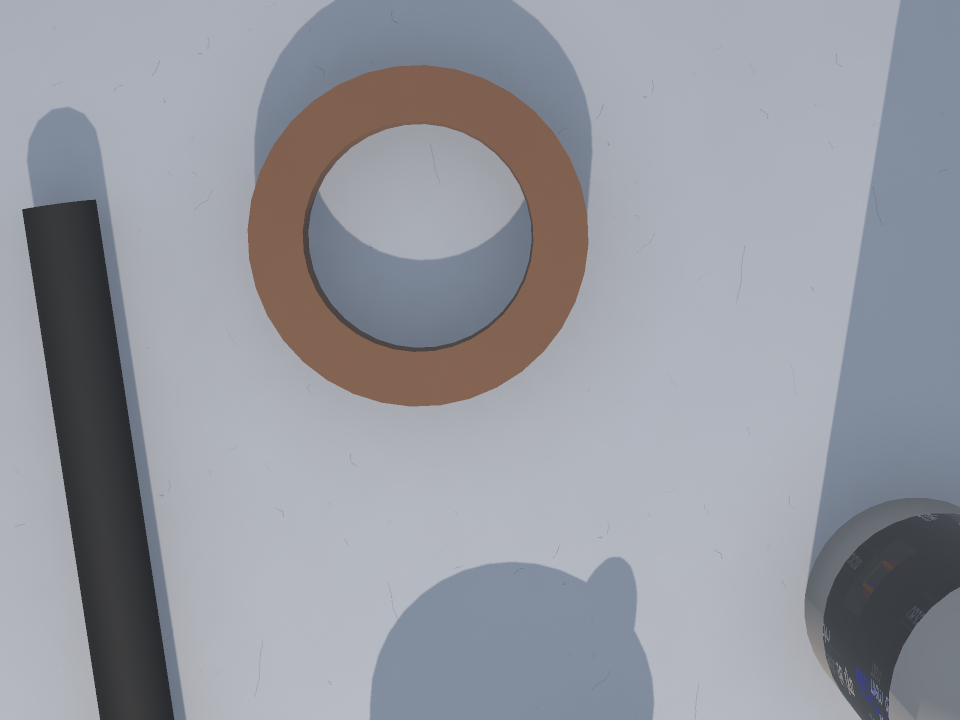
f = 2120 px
Question: Estimate the distance between the camera and the surface at (854, 675).
Answer: Close to 63.4cm.

Question: How far is the surface at (846, 529) from me, looking through this camera?
Answer: 72.0cm, roughly.

Question: In this picture, how far from the camera is the surface at (854, 516)?
Answer: Maybe 72.8cm.

